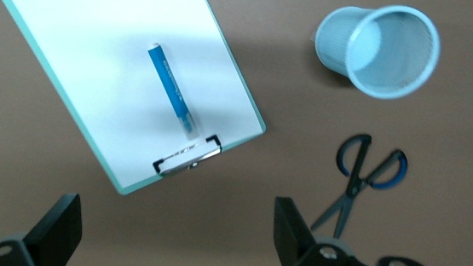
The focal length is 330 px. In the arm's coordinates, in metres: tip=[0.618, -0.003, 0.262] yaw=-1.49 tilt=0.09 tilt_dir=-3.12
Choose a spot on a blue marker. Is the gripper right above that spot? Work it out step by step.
Blue marker: pixel (155, 53)
Going straight down, the gripper lands at: (192, 90)
Gap right in the image ≈ -0.043 m
Gap up in the image ≈ 0.050 m
Image right, in the arm's axes = (cos(yaw), sin(yaw)) = (cos(-1.49), sin(-1.49)) = (0.081, -0.997)
Image up, in the arm's axes = (-sin(yaw), cos(yaw)) = (0.997, 0.081)
Move = gap right * image right + gap up * image up = -0.043 * (0.081, -0.997) + 0.050 * (0.997, 0.081) = (0.046, 0.047) m
New position = tip + move = (0.618, -0.003) + (0.046, 0.047) = (0.664, 0.044) m
Distance to move = sqrt(0.046^2 + 0.047^2) = 0.066 m
Lined up (within 0.02 m)? 0.066 >= 0.02, so no
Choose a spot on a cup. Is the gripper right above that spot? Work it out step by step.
Cup: pixel (386, 47)
Going straight down, the gripper lands at: (192, 90)
Gap right in the image ≈ 0.231 m
Gap up in the image ≈ 0.055 m
Image right, in the arm's axes = (cos(yaw), sin(yaw)) = (cos(-1.49), sin(-1.49)) = (0.081, -0.997)
Image up, in the arm's axes = (-sin(yaw), cos(yaw)) = (0.997, 0.081)
Move = gap right * image right + gap up * image up = 0.231 * (0.081, -0.997) + 0.055 * (0.997, 0.081) = (0.074, -0.226) m
New position = tip + move = (0.618, -0.003) + (0.074, -0.226) = (0.692, -0.229) m
Distance to move = sqrt(0.074^2 + (-0.226)^2) = 0.238 m
Lined up (within 0.02 m)? 0.238 >= 0.02, so no
